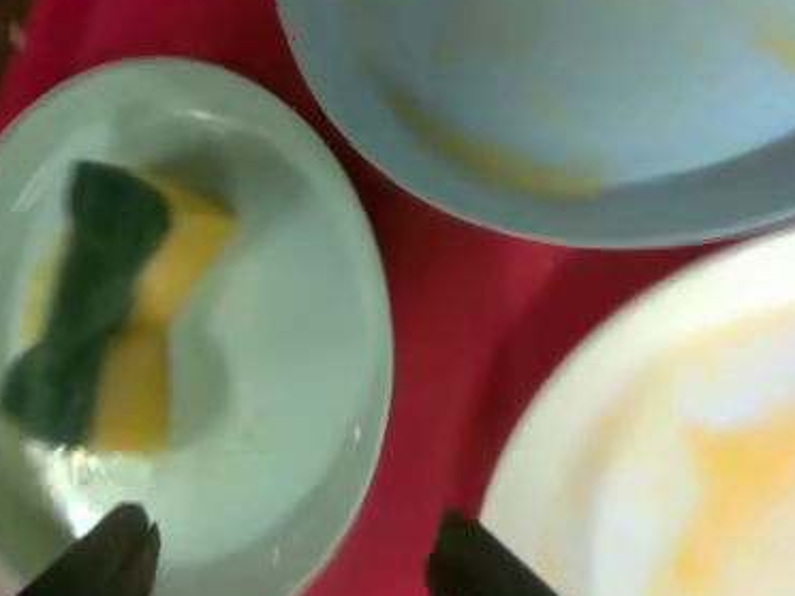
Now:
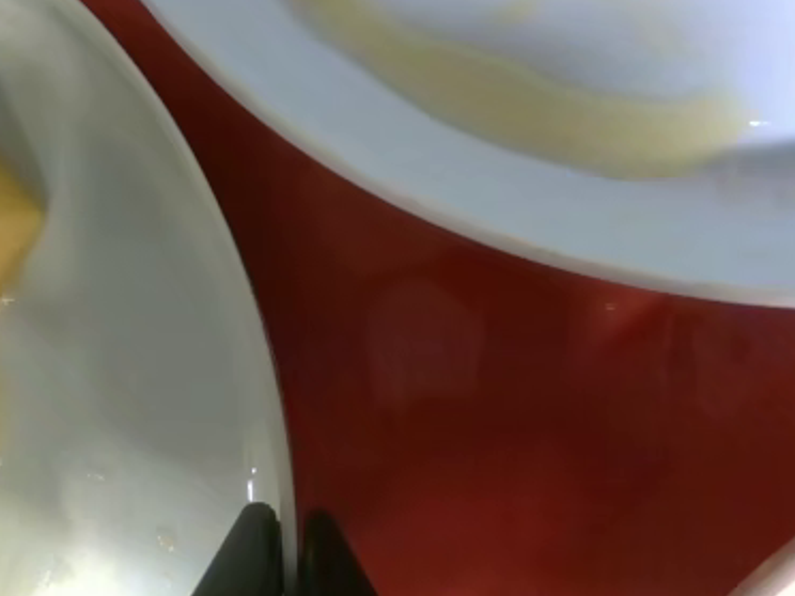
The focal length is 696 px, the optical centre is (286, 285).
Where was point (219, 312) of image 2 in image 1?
[354, 270]
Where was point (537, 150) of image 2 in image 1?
[510, 191]
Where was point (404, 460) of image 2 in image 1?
[445, 343]
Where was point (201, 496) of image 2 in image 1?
[342, 364]
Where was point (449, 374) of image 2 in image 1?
[467, 300]
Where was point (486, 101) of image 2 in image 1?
[486, 169]
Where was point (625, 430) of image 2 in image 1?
[551, 323]
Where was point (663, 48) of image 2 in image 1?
[564, 144]
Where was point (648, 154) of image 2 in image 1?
[560, 193]
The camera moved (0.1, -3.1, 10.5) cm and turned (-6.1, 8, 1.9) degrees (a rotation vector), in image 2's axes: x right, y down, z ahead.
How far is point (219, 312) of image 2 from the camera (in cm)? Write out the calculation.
In image 1: (354, 270)
Lens distortion: small
Corrected for the turn = (354, 270) rotated by (6.1, -8, -1.9) degrees = (255, 195)
Parallax in y = 195 - 312 = -117 px
Pixels from centre = 195 - 285 = -90 px
Depth = (focal length * move down - pixels from centre * move ahead) / parallax = (696 * (-3.1) - (-90) * 10.5) / (-117) = (-2157.6 - (-945)) / (-117) = -1212.6 / (-117) = 10.4 cm
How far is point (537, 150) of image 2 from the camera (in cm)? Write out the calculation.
In image 1: (510, 191)
Lens distortion: small
Corrected for the turn = (510, 191) rotated by (6.1, -8, -1.9) degrees = (406, 113)
Parallax in x = 406 - 537 = -131 px
Pixels from centre = 406 - 286 = 120 px
Depth = (focal length * move right - pixels from centre * move ahead) / parallax = (696 * 0.1 - 120 * 10.5) / (-131) = (69.6 - 1260) / (-131) = -1190.4 / (-131) = 9.1 cm
